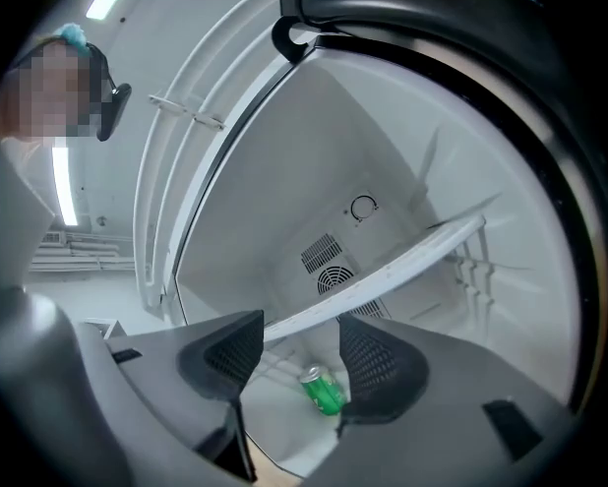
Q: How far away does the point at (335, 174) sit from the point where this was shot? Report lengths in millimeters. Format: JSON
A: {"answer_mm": 201}
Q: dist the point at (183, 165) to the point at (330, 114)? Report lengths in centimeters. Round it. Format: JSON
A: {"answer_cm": 98}
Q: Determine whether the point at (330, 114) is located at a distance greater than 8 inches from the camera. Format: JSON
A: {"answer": false}
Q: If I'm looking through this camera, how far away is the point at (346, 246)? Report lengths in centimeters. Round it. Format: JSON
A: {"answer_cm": 26}
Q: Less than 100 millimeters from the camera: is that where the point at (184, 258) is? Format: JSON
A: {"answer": false}
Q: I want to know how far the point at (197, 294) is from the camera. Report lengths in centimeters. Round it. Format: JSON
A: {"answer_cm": 24}
